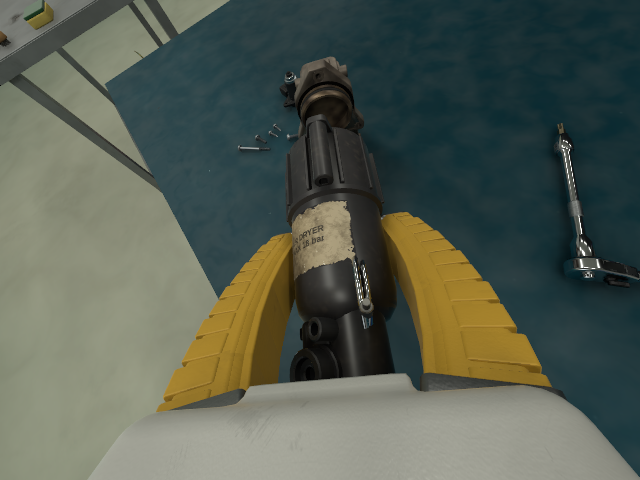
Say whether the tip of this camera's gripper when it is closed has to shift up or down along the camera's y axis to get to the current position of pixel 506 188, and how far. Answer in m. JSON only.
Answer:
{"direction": "up", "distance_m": 0.066}

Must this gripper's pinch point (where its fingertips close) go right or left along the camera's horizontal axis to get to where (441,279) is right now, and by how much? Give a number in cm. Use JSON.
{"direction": "right", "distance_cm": 2.8}

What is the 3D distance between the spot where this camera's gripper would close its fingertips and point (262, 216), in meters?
0.226

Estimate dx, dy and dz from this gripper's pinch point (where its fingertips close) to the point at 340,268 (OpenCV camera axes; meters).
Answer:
(-0.005, 0.010, -0.053)

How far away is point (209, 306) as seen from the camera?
121.6 centimetres

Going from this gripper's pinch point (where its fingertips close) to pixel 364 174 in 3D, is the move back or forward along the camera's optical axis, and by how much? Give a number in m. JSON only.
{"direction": "back", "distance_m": 0.023}

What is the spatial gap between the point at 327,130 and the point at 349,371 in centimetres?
12.9

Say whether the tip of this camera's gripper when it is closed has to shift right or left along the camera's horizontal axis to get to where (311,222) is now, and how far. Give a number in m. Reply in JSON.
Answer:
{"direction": "left", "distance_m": 0.019}

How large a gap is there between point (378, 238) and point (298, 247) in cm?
4.2

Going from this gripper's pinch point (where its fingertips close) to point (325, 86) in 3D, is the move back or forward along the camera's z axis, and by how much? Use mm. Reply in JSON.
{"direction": "forward", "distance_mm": 51}

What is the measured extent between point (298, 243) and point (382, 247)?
0.044m

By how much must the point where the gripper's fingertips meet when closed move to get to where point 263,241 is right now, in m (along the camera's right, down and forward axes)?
(-0.093, -0.001, 0.183)

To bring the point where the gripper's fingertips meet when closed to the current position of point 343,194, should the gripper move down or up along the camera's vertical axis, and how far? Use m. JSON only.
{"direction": "up", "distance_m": 0.027}

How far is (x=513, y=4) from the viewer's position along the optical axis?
0.431m

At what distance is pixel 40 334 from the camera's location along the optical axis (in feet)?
4.497

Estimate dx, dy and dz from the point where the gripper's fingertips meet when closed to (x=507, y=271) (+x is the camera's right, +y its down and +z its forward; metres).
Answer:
(0.186, 0.031, 0.101)

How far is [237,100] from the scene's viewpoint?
493mm

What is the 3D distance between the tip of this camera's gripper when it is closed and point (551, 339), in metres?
0.234

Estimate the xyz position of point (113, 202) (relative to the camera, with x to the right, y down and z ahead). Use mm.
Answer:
(-1377, -250, 1675)

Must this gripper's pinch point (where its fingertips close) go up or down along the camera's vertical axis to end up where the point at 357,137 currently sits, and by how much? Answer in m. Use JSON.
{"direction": "up", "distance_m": 0.068}
